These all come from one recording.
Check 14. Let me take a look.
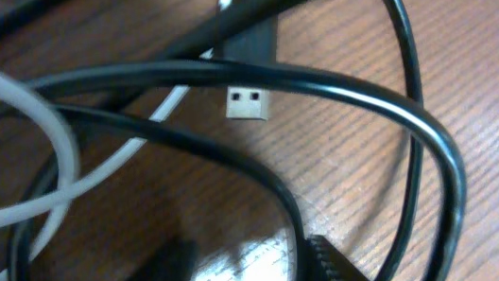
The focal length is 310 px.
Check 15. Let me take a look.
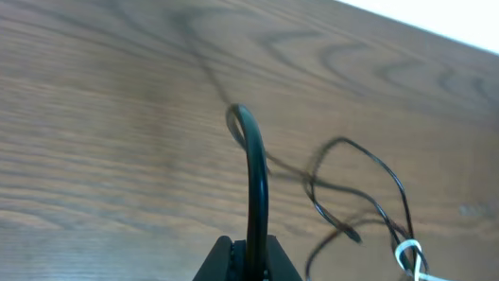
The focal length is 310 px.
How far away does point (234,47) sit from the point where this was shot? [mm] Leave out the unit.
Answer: 397
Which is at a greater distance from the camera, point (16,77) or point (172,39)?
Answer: point (172,39)
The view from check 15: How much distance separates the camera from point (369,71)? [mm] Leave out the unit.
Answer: 474
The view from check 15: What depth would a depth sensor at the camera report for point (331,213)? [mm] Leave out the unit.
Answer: 402
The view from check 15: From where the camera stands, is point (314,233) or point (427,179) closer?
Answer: point (314,233)
